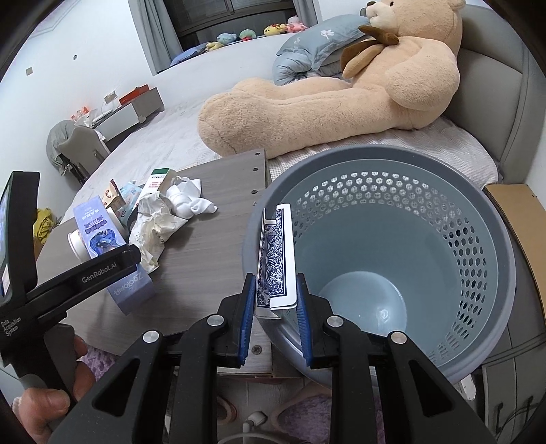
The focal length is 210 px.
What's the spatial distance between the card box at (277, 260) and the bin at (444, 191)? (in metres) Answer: 0.225 m
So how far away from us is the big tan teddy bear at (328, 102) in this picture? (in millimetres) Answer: 422 mm
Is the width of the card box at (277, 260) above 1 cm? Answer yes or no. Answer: yes
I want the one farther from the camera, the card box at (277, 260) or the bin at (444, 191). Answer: the bin
